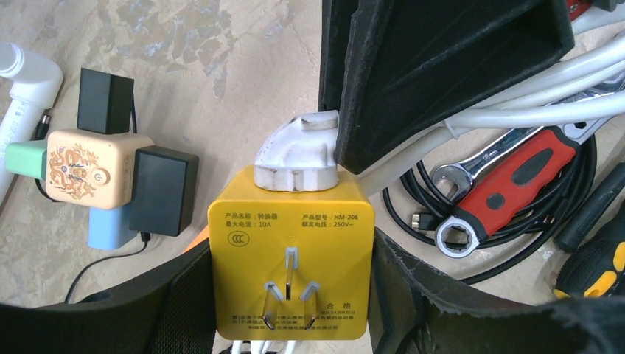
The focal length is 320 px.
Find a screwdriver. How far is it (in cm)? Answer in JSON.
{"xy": [591, 272], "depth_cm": 23.1}
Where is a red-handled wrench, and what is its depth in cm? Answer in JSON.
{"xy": [504, 193], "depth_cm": 24.5}
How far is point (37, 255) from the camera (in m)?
0.326
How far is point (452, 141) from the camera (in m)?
0.279
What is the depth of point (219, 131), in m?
0.311
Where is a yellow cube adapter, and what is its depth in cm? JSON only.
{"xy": [292, 239], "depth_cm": 11.2}
